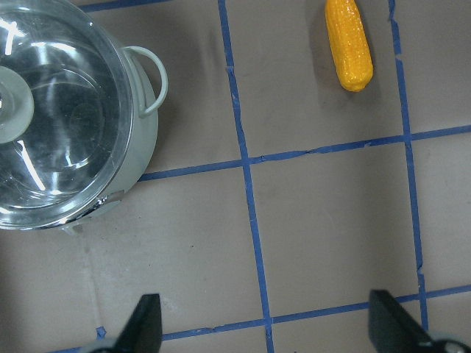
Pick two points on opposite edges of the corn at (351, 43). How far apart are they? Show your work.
Actual span ~ 4.4 cm
Edges: (331, 48), (365, 40)
Apparent span = sqrt((365 - 331)**2 + (48 - 40)**2) = 35 px
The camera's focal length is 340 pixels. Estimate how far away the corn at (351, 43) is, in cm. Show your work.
Distance = focal length * actual span / apparent span = 340 * 4.4 / 35 = 42.7 cm
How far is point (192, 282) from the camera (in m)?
0.493
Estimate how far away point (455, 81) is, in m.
0.483
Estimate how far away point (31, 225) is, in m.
0.355
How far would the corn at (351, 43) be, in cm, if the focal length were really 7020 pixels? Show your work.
Distance = focal length * actual span / apparent span = 7020 * 4.4 / 35 = 882.5 cm
